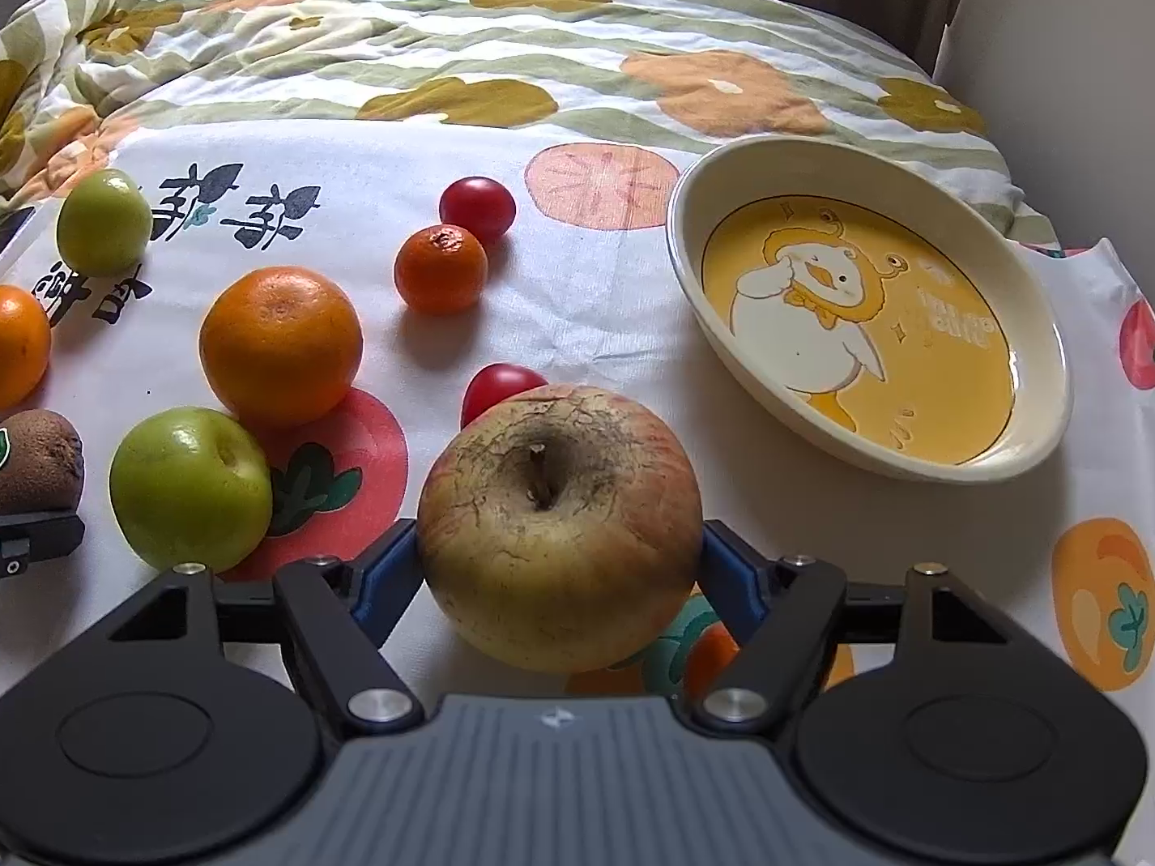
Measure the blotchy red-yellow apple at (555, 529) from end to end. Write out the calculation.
Physical span ≈ 5.8 cm
Edges: (419, 529), (701, 529)
Span in pixels = 701 - 419 = 282 px
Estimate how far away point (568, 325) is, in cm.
23.7
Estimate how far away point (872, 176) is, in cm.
27.7
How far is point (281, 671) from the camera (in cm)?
14.1
